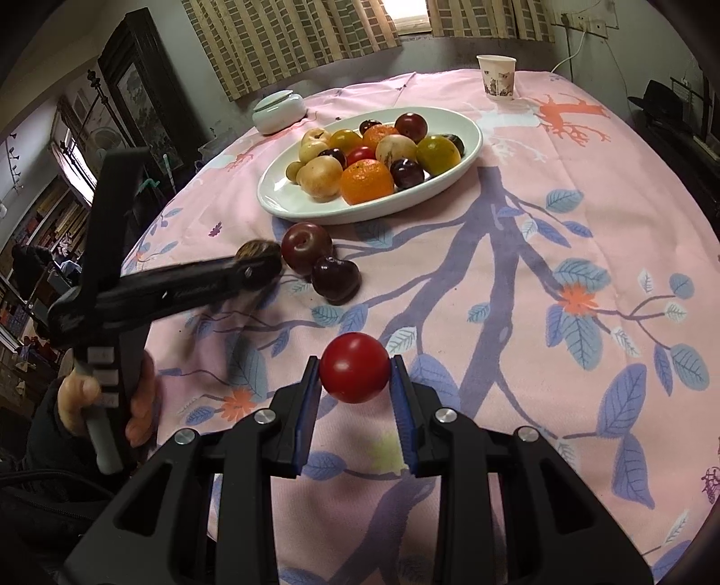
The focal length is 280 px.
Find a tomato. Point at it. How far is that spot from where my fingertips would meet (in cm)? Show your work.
Where the fingertips would meet: pixel (359, 370), depth ≈ 12.9 cm
Tomato: pixel (356, 362), depth ≈ 10.5 cm
Ahead = object depth - fingertip depth = 10.5 - 12.9 = -2.4 cm
Right of the fingertips ≈ -0.1 cm
Down from the fingertips ≈ -1.0 cm
Total distance = √(ahead² + right² + down²) = √((-2.4)² + (-0.1)² + (-1.0)²) = 2.6 cm
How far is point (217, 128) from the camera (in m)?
1.353
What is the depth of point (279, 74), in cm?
98.7
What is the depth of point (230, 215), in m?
0.335
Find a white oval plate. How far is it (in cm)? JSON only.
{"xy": [281, 198], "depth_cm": 29.5}
